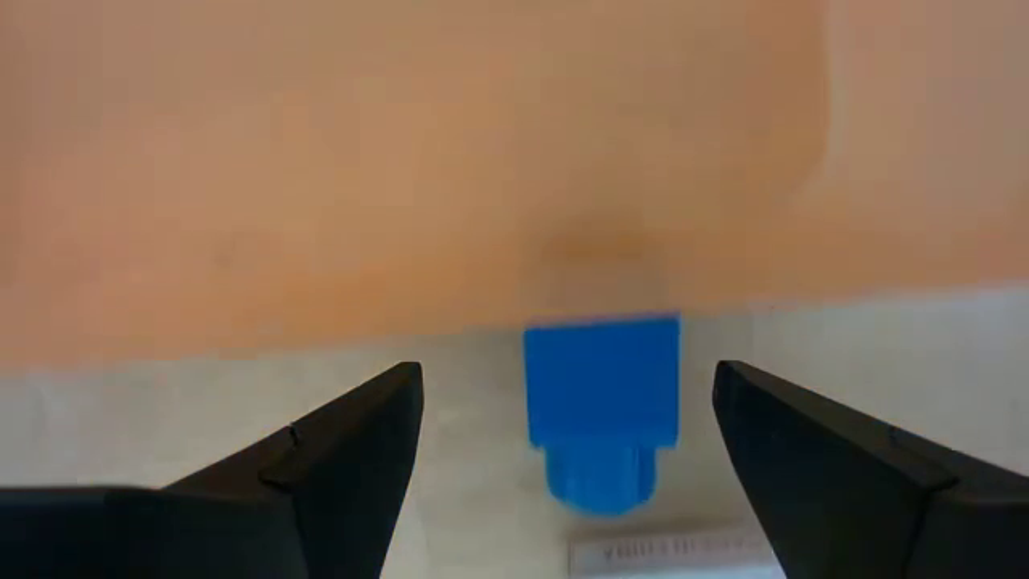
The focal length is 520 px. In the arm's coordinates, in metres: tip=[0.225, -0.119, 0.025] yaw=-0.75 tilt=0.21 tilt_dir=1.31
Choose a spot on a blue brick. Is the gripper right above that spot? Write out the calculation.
Blue brick: at (603, 407)
Where the gripper would land: (567, 374)
Gap right in the picture ≈ 0.008 m
Gap up in the picture ≈ -0.007 m
Picture right, in the arm's axes = (cos(yaw), sin(yaw)) = (cos(-0.75), sin(-0.75)) = (0.732, -0.682)
Picture up, in the arm's axes = (-sin(yaw), cos(yaw)) = (0.682, 0.732)
Move = gap right · picture right + gap up · picture up = 0.008 · (0.732, -0.682) + (-0.007) · (0.682, 0.732) = (0.001, -0.011) m
Target = tip + move = (0.225, -0.119) + (0.001, -0.011) = (0.226, -0.130) m
Distance to move = √(0.001² + (-0.011)²) = 0.011 m
Lined up (within 0.02 m)? 0.011 < 0.02, so yes
